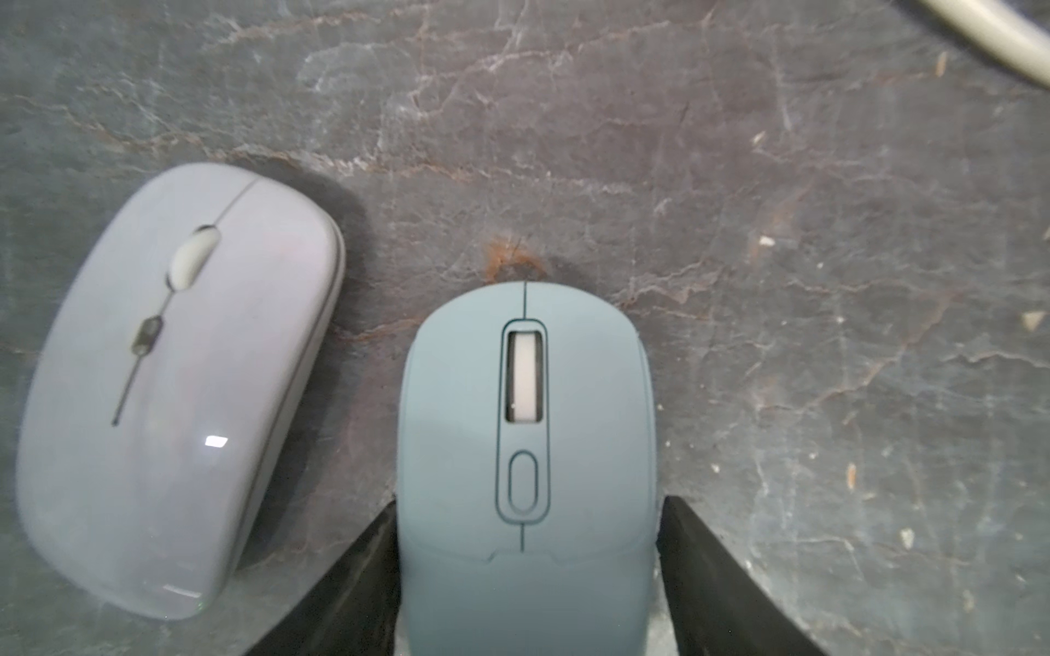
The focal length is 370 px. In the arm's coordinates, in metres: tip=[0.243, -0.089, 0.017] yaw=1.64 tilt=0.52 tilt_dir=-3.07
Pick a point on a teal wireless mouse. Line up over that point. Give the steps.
Teal wireless mouse: pixel (526, 455)
Where the gripper would land: (530, 525)
Error right in the image ≈ -0.001 m
Error up in the image ≈ 0.024 m
Image right, in the arm's axes = (cos(yaw), sin(yaw)) = (cos(1.64), sin(1.64)) = (-0.069, 0.998)
Image up, in the arm's axes = (-sin(yaw), cos(yaw)) = (-0.998, -0.069)
Move = error right × image right + error up × image up = -0.001 × (-0.069, 0.998) + 0.024 × (-0.998, -0.069) = (-0.024, -0.003) m
Target = tip + move = (0.243, -0.089) + (-0.024, -0.003) = (0.219, -0.092) m
Length of the move = √((-0.024)² + (-0.003)²) = 0.024 m
Lined up already (within 0.02 m)? 0.024 ≥ 0.02, so no
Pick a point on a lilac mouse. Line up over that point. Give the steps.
Lilac mouse: pixel (176, 387)
Where the gripper would land: (530, 525)
Error right in the image ≈ -0.081 m
Error up in the image ≈ 0.035 m
Image right, in the arm's axes = (cos(yaw), sin(yaw)) = (cos(1.64), sin(1.64)) = (-0.069, 0.998)
Image up, in the arm's axes = (-sin(yaw), cos(yaw)) = (-0.998, -0.069)
Move = error right × image right + error up × image up = -0.081 × (-0.069, 0.998) + 0.035 × (-0.998, -0.069) = (-0.029, -0.083) m
Target = tip + move = (0.243, -0.089) + (-0.029, -0.083) = (0.214, -0.172) m
Length of the move = √((-0.029)² + (-0.083)²) = 0.088 m
Lined up already (within 0.02 m)? 0.088 ≥ 0.02, so no
